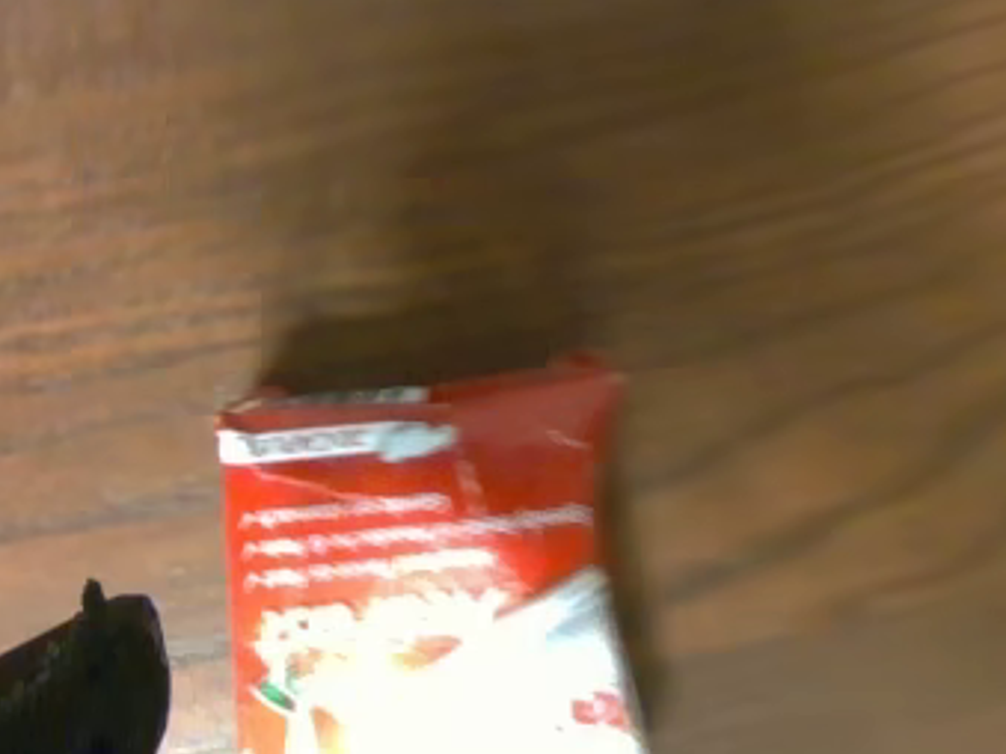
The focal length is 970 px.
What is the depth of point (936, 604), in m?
0.21
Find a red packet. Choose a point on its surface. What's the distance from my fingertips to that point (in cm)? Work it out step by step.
Where the fingertips would meet: at (630, 682), depth ≈ 9.5 cm
Red packet: at (440, 737), depth ≈ 15.7 cm
Ahead = object depth − fingertip depth = 15.7 − 9.5 = 6.2 cm
Right of the fingertips ≈ -3.1 cm
Down from the fingertips ≈ 3.2 cm
Straight-line distance = √(ahead² + right² + down²) = √(6.2² + (-3.1)² + 3.2²) = 7.6 cm
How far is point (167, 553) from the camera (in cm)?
18.5
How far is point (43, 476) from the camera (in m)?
0.18
